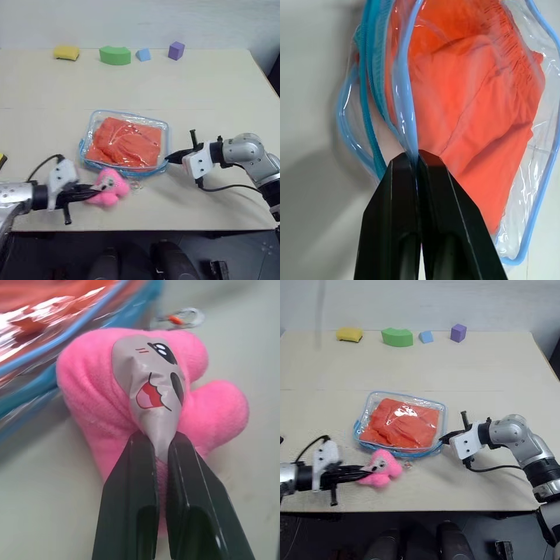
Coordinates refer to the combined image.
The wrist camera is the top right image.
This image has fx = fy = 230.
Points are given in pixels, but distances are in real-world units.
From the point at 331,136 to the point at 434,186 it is six centimetres.
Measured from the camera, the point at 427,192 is seven centimetres away.
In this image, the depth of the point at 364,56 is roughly eleven centimetres.
